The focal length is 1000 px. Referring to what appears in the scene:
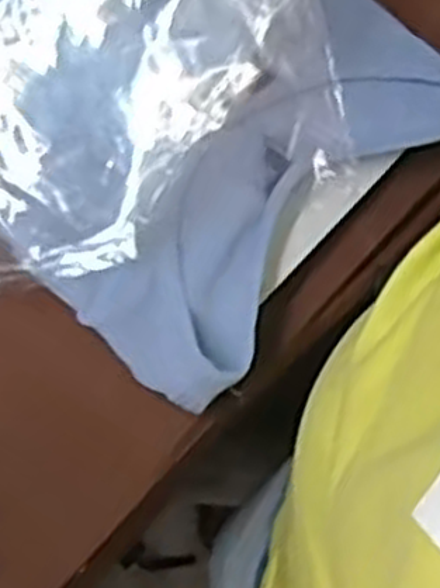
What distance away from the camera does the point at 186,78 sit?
1.413ft

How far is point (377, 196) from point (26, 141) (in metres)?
0.170

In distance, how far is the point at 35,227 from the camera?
1.527ft

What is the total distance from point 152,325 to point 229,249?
0.051 metres

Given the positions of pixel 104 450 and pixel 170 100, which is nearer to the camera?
pixel 170 100

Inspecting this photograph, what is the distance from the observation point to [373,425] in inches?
12.99

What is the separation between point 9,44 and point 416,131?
0.640ft

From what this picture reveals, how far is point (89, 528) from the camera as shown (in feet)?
1.637

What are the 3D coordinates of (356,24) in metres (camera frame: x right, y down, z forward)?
(0.069, -0.137, 0.494)

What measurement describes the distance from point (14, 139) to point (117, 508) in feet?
0.611

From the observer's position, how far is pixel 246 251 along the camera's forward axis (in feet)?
1.554

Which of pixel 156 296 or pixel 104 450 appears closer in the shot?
pixel 156 296

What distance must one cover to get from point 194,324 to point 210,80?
0.374 feet

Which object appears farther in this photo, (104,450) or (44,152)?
(104,450)

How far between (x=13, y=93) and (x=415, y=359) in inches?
8.68

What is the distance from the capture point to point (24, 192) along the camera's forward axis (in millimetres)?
460

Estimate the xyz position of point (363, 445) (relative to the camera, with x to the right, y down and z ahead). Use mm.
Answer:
(46, 48, 325)

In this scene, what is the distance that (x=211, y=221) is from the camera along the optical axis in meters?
0.475

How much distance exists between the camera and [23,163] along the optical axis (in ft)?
1.491

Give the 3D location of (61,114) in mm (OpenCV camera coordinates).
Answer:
(-71, -81, 446)

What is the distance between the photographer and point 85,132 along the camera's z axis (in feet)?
1.467
